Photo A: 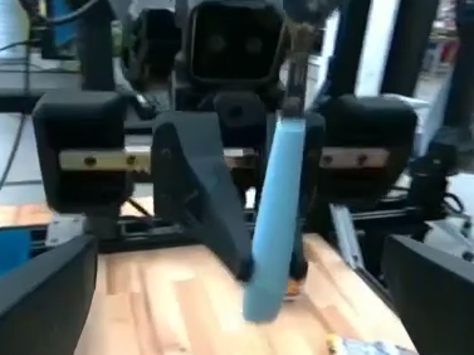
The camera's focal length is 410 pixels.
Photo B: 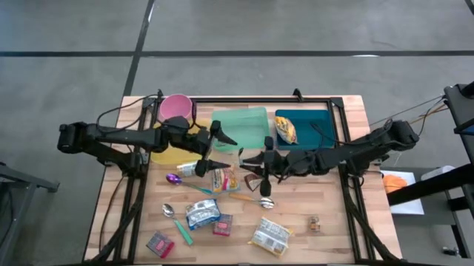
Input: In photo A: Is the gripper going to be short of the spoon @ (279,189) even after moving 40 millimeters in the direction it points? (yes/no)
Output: no
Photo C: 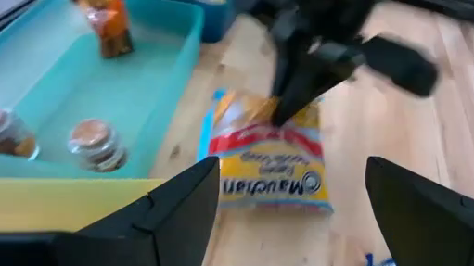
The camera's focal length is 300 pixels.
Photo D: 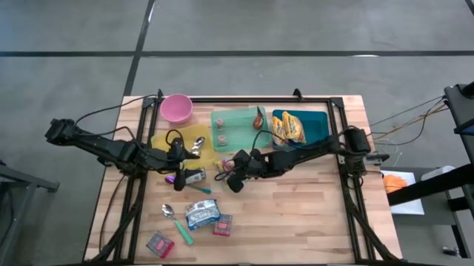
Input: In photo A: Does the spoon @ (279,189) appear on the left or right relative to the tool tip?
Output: right
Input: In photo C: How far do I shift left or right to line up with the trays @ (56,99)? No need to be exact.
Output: left: 253 millimeters
